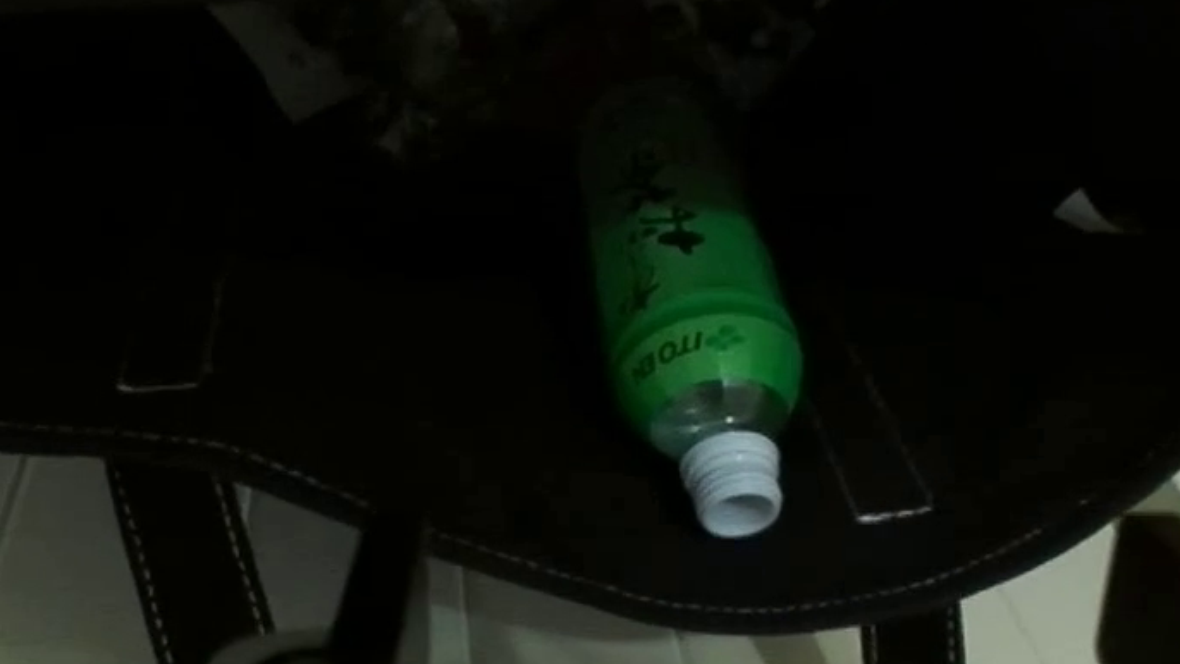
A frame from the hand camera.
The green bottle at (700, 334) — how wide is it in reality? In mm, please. Side to side, the width of the green bottle at (700, 334) is about 62 millimeters.
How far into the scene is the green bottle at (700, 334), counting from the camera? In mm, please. Looking through the camera, the green bottle at (700, 334) is about 414 millimeters away.
